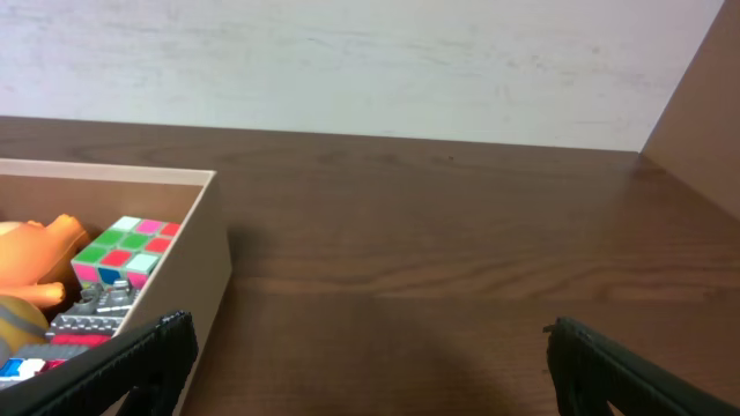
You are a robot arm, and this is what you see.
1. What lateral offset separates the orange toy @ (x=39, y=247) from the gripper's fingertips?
That's 0.214m left.
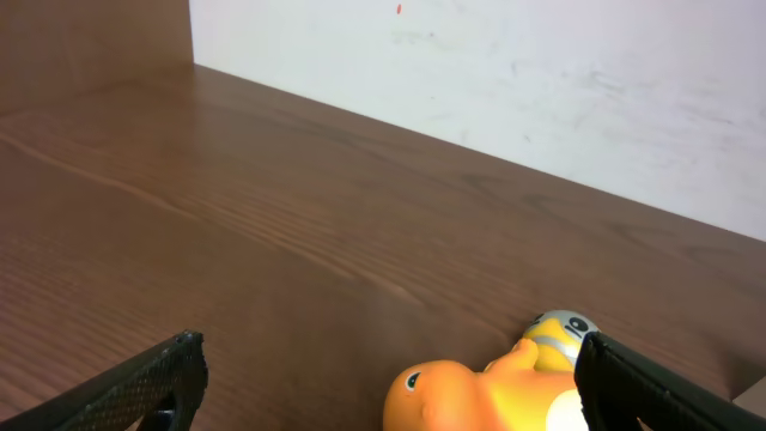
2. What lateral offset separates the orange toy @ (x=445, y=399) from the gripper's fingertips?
That's 0.031m right.
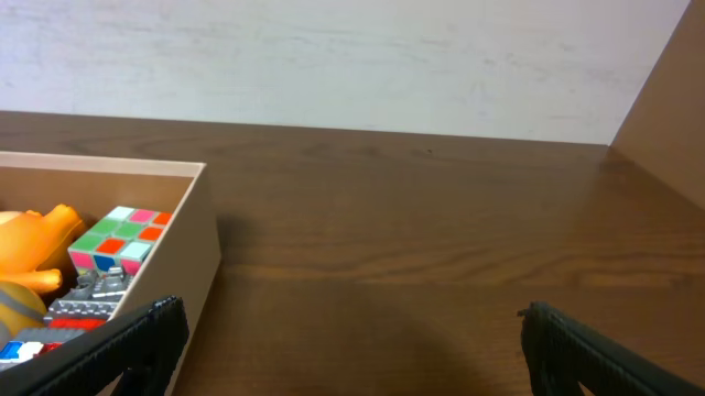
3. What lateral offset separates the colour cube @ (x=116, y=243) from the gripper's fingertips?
That's 0.164m left.
